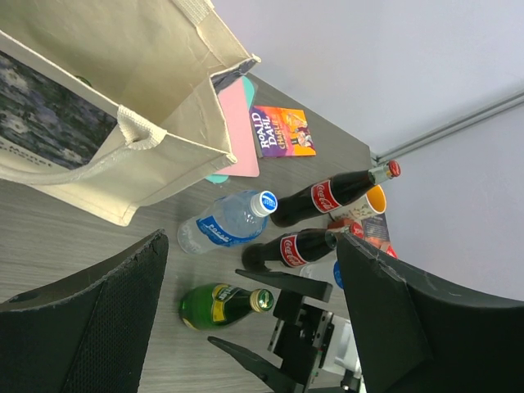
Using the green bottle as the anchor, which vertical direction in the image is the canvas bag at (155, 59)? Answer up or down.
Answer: up
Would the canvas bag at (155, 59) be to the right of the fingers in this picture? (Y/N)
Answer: N
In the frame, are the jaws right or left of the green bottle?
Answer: right
